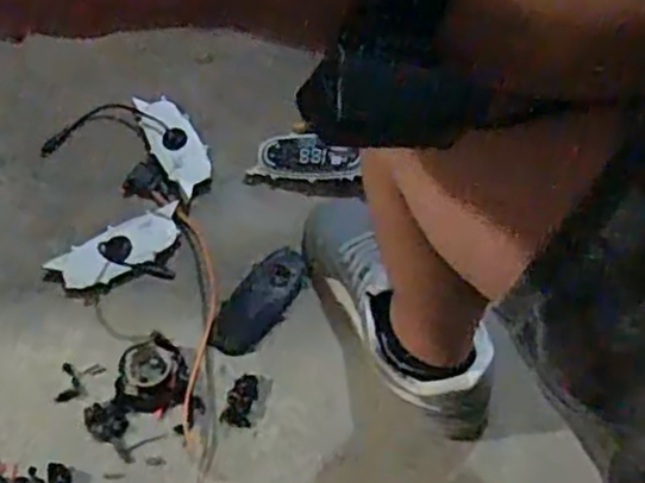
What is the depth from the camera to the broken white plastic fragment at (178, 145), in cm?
93.0
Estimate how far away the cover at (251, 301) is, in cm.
83.9
